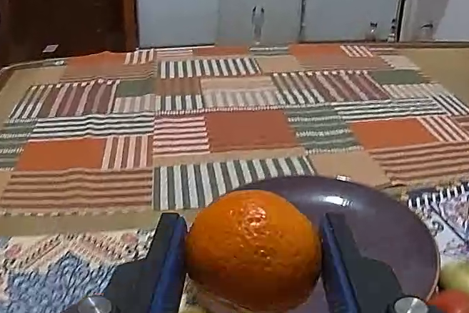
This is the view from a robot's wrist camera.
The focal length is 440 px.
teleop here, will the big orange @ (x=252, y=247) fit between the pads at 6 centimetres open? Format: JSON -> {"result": true}
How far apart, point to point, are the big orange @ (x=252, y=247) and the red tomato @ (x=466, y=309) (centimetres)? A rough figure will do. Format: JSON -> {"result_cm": 21}
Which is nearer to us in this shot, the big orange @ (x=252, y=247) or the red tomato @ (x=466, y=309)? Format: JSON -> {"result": "big orange"}
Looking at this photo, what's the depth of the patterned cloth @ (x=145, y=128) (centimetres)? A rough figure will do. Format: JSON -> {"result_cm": 91}
